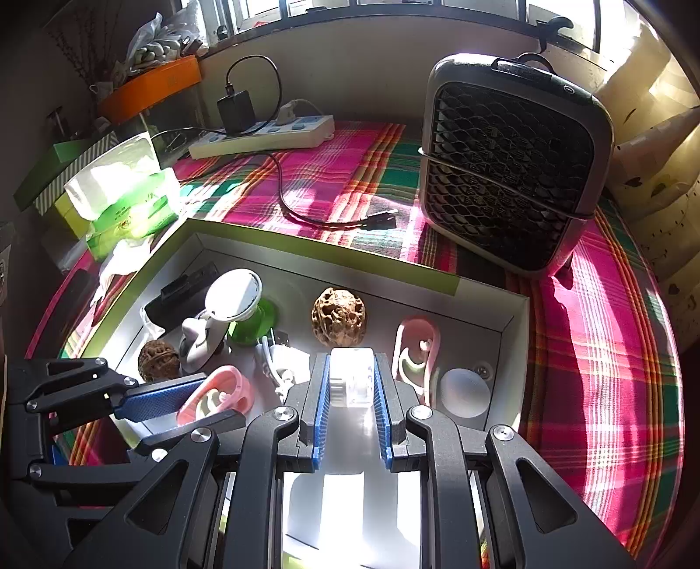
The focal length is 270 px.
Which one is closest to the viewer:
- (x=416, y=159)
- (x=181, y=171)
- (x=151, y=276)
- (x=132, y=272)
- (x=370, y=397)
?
(x=370, y=397)

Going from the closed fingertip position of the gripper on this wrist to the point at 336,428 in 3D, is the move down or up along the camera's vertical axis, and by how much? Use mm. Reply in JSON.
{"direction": "down", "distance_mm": 29}

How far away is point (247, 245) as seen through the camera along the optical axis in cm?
17.6

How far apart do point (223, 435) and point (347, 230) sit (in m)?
0.166

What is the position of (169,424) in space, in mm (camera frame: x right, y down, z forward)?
(-106, 77, 120)

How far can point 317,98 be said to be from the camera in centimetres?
40.9

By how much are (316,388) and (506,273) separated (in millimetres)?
147

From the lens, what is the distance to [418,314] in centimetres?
14.9

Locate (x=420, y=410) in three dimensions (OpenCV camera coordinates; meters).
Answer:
(0.023, 0.038, 0.079)

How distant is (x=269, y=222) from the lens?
0.719 feet

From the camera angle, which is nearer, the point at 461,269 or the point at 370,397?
the point at 370,397

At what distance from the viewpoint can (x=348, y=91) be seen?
0.383m

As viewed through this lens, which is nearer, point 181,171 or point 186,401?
point 186,401

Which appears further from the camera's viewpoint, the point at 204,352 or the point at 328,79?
the point at 328,79

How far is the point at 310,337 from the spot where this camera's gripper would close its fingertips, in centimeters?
3.2

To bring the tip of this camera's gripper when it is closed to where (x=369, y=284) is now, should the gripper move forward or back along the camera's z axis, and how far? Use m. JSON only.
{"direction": "forward", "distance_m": 0.025}

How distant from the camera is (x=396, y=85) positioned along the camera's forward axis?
347 millimetres

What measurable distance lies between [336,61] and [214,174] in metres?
0.293

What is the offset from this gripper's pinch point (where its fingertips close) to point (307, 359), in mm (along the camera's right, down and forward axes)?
(-23, -1, 12)

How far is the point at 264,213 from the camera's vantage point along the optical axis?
0.229 m

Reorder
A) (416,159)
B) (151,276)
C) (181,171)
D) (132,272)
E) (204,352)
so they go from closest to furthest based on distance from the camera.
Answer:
1. (204,352)
2. (151,276)
3. (132,272)
4. (416,159)
5. (181,171)

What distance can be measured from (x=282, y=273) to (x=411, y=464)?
0.476 feet

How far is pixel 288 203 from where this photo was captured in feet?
0.767

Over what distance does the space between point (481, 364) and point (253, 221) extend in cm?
20.8

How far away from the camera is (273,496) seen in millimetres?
48

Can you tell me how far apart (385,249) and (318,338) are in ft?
0.268

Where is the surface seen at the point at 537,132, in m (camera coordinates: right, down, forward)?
(0.092, -0.078, 0.088)
